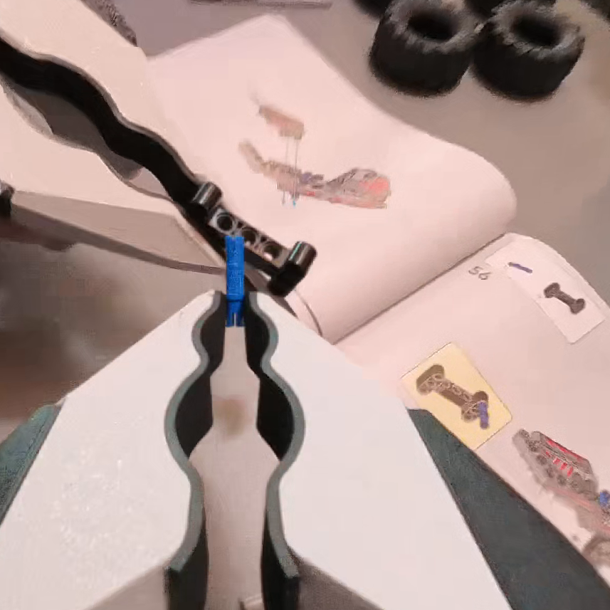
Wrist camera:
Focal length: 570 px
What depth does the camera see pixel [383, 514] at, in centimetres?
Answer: 7.6cm
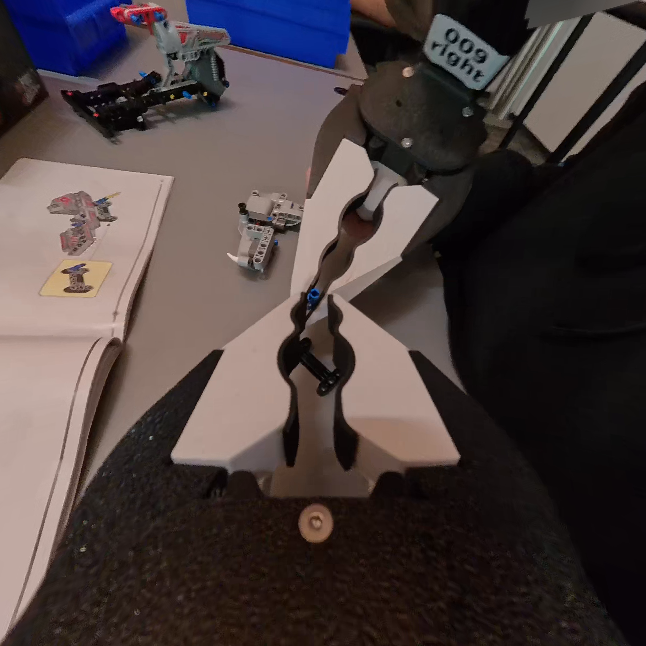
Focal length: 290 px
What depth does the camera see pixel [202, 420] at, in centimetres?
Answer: 7.2cm
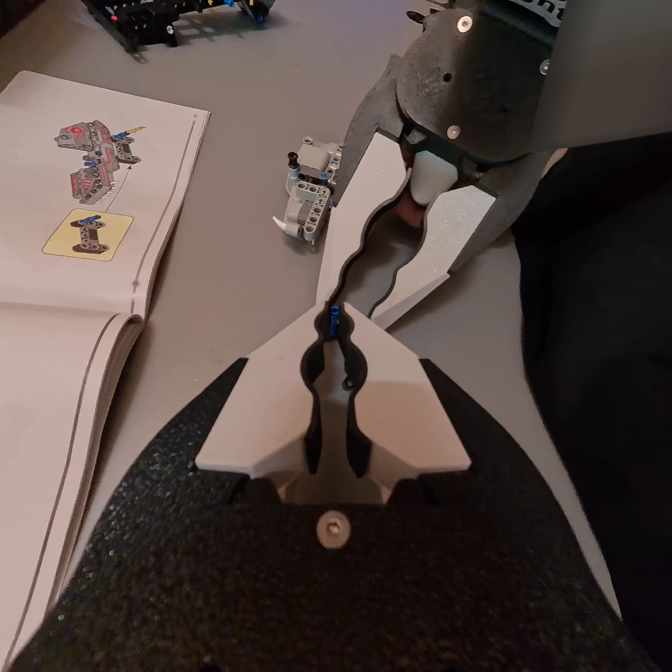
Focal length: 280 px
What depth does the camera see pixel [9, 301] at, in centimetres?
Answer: 13.9cm
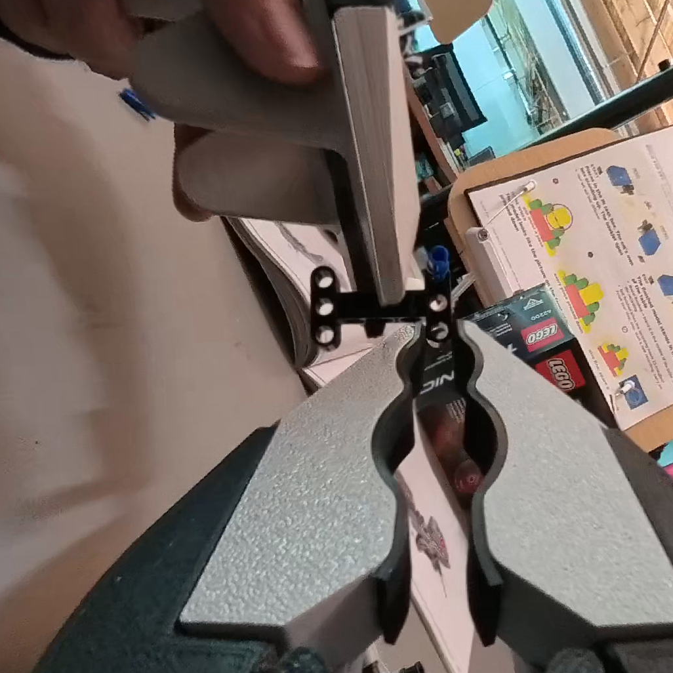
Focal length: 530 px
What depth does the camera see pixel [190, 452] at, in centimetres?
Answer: 18.6cm
